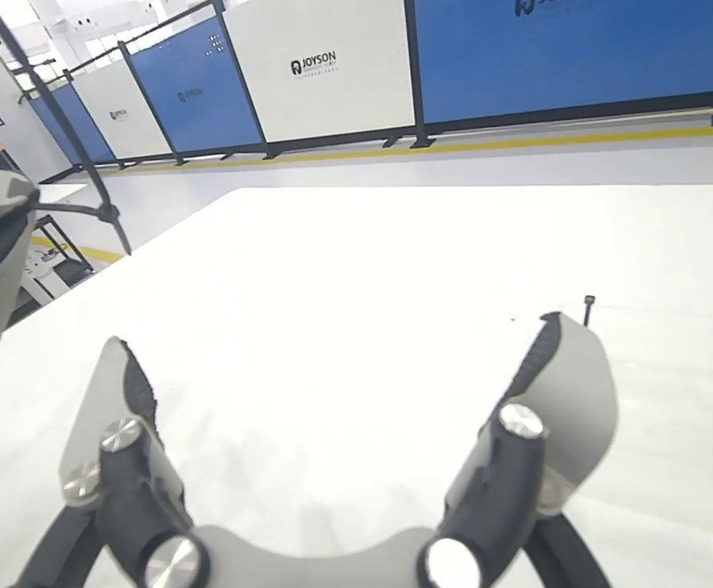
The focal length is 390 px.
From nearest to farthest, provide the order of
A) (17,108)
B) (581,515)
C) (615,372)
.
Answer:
(581,515) < (615,372) < (17,108)

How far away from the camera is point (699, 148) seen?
1.658m

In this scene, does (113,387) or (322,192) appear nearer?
(113,387)

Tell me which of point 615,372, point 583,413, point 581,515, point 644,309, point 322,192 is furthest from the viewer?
point 322,192

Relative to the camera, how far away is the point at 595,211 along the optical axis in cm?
35.2

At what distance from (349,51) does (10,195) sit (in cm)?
268.5

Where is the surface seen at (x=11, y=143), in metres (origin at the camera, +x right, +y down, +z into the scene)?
(-3.798, -1.655, 3.805)

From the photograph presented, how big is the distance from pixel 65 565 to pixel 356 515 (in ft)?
0.492

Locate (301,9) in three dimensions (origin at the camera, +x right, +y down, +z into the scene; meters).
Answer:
(-0.337, -1.722, 2.330)

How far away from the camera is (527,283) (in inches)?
11.89

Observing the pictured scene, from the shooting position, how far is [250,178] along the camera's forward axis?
274.6 centimetres

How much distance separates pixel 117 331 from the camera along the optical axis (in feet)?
1.246

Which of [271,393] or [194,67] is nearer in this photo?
[271,393]

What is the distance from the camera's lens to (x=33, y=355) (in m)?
0.376

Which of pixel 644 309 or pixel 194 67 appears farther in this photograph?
pixel 194 67

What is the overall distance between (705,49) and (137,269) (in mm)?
2341

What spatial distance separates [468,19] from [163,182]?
2.594 m

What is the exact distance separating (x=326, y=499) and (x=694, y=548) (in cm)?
16.0

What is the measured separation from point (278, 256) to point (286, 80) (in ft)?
8.788

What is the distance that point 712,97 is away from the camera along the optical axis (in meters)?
1.796

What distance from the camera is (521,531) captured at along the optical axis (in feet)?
0.215

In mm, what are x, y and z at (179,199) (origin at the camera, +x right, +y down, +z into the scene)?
(-1373, -733, 2787)

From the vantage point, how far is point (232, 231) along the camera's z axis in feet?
1.734
